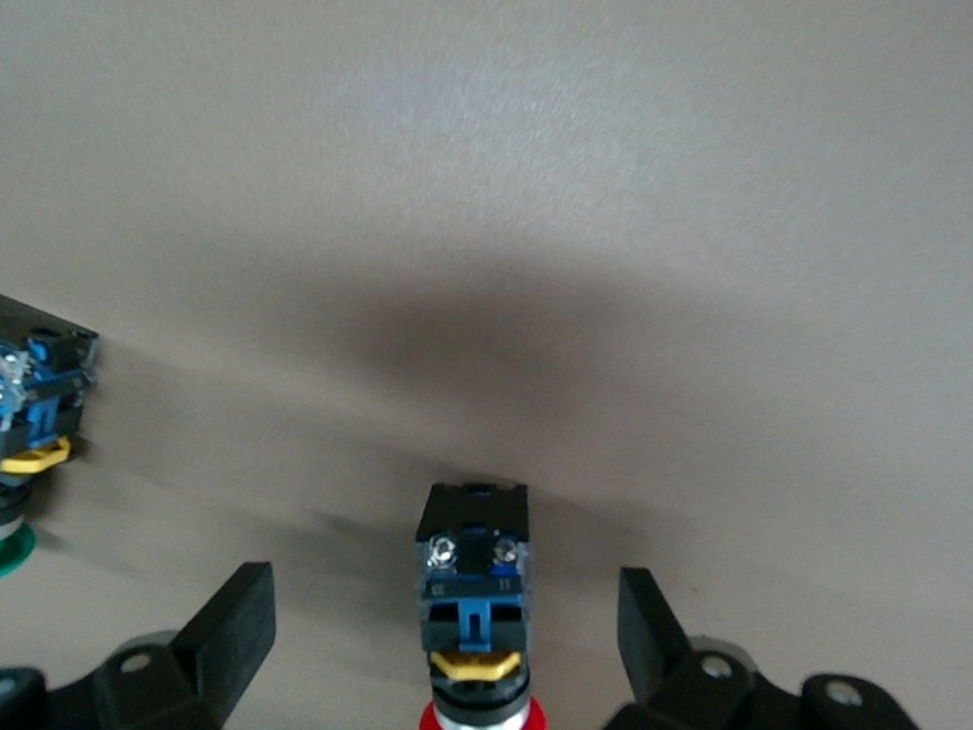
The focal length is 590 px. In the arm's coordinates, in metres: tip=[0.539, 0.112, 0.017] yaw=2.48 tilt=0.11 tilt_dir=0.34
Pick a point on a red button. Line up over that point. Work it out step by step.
Red button: pixel (475, 601)
Where the gripper would land: (451, 581)
Gap right in the image ≈ 0.007 m
Gap up in the image ≈ 0.002 m
Image right, in the arm's axes = (cos(yaw), sin(yaw)) = (cos(2.48), sin(2.48)) = (-0.789, 0.614)
Image up, in the arm's axes = (-sin(yaw), cos(yaw)) = (-0.614, -0.789)
Move = gap right · image right + gap up · image up = 0.007 · (-0.789, 0.614) + 0.002 · (-0.614, -0.789) = (-0.007, 0.003) m
New position = tip + move = (0.539, 0.112) + (-0.007, 0.003) = (0.532, 0.115) m
Length of the move = √((-0.007)² + 0.003²) = 0.008 m
Already lined up (within 0.02 m)? 0.008 < 0.02, so yes
